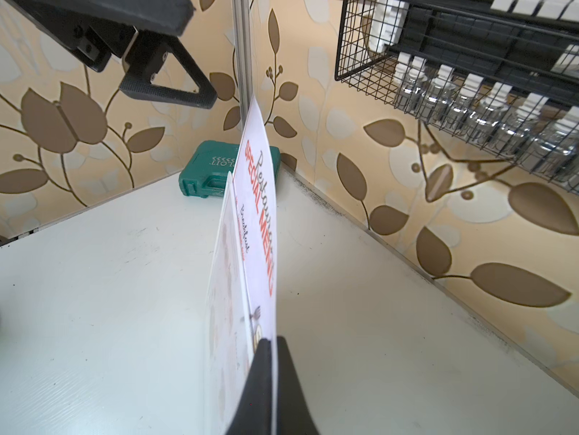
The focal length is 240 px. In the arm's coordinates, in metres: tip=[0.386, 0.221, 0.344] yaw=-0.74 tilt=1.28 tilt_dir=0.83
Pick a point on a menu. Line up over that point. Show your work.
Menu: at (260, 226)
Spot straight below the gripper: (271, 351)
Offset right in the image ≈ -0.006 m
Offset up in the image ≈ 0.045 m
Image right, in the arm's axes = (cos(yaw), sin(yaw)) = (cos(-0.74), sin(-0.74)) = (0.738, -0.674)
Image up, in the arm's axes = (-sin(yaw), cos(yaw)) = (0.674, 0.738)
Move = offset right × image right + offset up × image up = -0.006 × (0.738, -0.674) + 0.045 × (0.674, 0.738) = (0.026, 0.037) m
Target = tip + move = (0.386, 0.221) + (0.026, 0.037) = (0.412, 0.258) m
Length of the move = √(0.026² + 0.037²) = 0.045 m
Lined up already (within 0.02 m)? 0.045 ≥ 0.02, so no
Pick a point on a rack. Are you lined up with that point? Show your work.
Rack: at (416, 83)
Spot straight below the gripper: (271, 351)
Offset right in the image ≈ 0.138 m
Offset up in the image ≈ 0.217 m
Image right, in the arm's axes = (cos(yaw), sin(yaw)) = (cos(-0.74), sin(-0.74)) = (0.738, -0.674)
Image up, in the arm's axes = (-sin(yaw), cos(yaw)) = (0.674, 0.738)
Move = offset right × image right + offset up × image up = 0.138 × (0.738, -0.674) + 0.217 × (0.674, 0.738) = (0.248, 0.067) m
Target = tip + move = (0.386, 0.221) + (0.248, 0.067) = (0.634, 0.288) m
Length of the move = √(0.248² + 0.067²) = 0.257 m
Lined up (within 0.02 m)? 0.257 ≥ 0.02, so no
